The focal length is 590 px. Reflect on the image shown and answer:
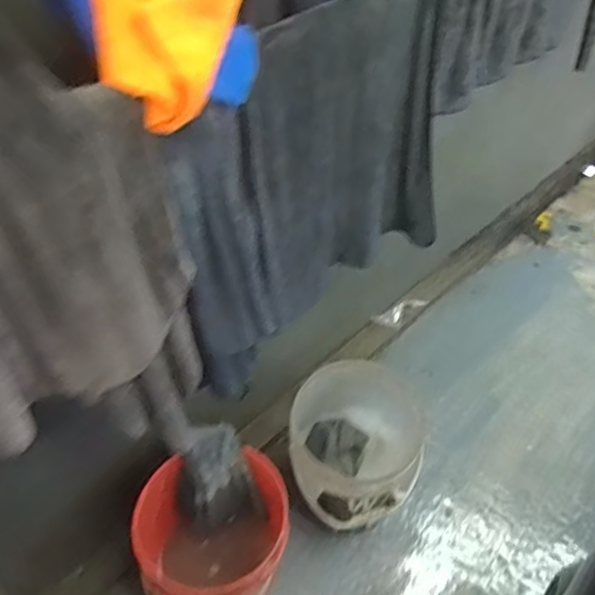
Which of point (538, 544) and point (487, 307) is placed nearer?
point (538, 544)

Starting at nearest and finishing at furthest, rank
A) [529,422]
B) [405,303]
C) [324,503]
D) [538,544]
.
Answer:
[324,503]
[538,544]
[529,422]
[405,303]

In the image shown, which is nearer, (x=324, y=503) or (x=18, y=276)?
(x=18, y=276)

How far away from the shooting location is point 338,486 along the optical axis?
1.37m

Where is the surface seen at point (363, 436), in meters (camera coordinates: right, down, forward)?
(0.180, 0.377, 1.601)

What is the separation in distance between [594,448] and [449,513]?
1.827 feet

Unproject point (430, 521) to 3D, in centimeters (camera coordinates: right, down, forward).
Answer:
(37.8, 63.1, 166.8)

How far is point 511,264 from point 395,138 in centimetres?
164.9

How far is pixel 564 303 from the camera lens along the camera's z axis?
228.2 centimetres

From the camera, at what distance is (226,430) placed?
1.33 m

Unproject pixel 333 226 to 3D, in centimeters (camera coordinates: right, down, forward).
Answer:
(6.2, -12.3, 100.7)

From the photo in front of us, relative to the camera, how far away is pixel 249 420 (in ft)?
5.74

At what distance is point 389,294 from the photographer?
2.10 m

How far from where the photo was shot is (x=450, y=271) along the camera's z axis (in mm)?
2264

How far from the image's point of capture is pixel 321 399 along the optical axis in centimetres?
163.2

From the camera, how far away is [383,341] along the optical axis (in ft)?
6.69

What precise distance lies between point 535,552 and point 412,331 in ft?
2.63

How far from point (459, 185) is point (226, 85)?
1.43 metres

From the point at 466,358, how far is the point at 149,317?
156.0 centimetres

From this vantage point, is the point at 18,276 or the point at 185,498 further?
the point at 185,498

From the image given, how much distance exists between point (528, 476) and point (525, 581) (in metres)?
0.32

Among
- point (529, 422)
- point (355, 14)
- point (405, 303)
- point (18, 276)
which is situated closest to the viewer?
point (18, 276)

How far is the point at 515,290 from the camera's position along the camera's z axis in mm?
2312
